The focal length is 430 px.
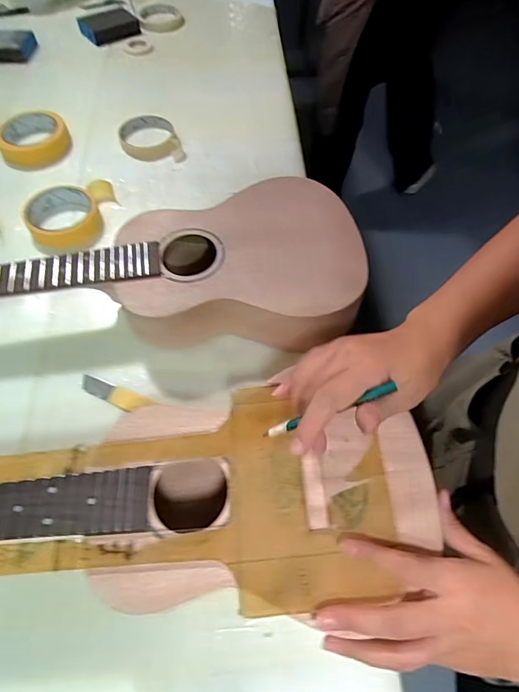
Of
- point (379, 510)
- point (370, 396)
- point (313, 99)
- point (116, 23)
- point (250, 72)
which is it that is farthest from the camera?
point (313, 99)

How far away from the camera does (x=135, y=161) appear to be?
0.633 meters

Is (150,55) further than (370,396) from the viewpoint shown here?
Yes

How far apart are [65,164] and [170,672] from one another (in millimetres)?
632

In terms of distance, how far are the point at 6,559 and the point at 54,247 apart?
371 mm

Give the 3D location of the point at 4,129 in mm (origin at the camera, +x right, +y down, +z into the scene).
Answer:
(-383, -326, 648)

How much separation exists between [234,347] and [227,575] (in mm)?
233

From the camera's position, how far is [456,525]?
32.3 cm

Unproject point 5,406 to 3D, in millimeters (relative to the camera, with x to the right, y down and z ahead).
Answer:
(-258, 60, 452)

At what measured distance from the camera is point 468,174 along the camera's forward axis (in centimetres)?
156.3

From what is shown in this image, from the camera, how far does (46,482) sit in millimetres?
348

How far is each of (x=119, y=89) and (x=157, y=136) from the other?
216mm

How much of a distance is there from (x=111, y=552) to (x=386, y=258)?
56.90 inches

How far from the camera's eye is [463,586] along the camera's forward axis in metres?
0.289

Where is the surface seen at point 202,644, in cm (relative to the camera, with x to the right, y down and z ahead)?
(-4.4, 23.4, 35.1)

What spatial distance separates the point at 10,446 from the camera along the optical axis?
1.401 ft

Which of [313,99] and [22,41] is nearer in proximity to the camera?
[22,41]

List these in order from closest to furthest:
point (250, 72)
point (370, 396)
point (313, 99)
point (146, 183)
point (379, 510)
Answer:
point (370, 396)
point (379, 510)
point (146, 183)
point (250, 72)
point (313, 99)

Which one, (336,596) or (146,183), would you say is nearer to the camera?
(336,596)

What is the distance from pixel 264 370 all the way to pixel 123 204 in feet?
1.067

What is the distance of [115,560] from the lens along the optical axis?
1.051 feet

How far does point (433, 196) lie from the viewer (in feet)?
5.339

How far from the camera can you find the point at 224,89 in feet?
2.446
